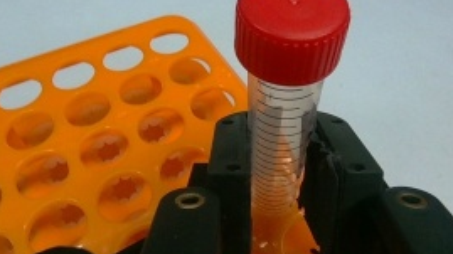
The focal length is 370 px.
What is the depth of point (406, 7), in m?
0.274
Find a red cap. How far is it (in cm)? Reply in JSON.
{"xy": [292, 7], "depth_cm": 5.8}
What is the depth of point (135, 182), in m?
0.131
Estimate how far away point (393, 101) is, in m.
0.217
